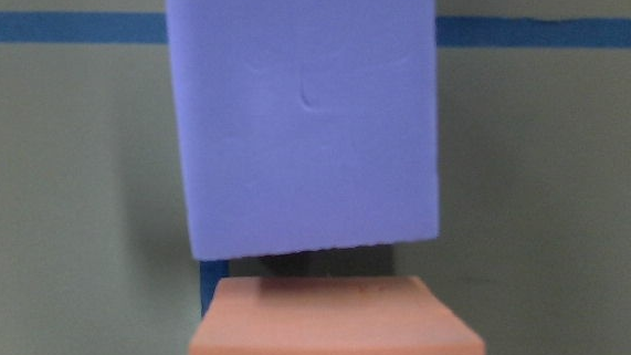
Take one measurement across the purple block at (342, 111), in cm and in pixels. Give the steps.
True size ≈ 5.7 cm
Edges: (179, 126), (435, 103)
Apparent size = √((435 - 179)² + (126 - 103)²) = 257 px
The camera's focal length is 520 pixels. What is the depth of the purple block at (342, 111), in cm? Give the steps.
Depth = focal length · true size / apparent size = 520 · 5.7 / 257 = 11.5 cm
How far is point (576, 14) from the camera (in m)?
0.171
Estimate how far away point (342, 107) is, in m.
0.114
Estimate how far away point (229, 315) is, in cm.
13.0
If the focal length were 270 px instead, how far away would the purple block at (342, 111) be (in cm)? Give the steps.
Depth = focal length · true size / apparent size = 270 · 5.7 / 257 = 6.0 cm
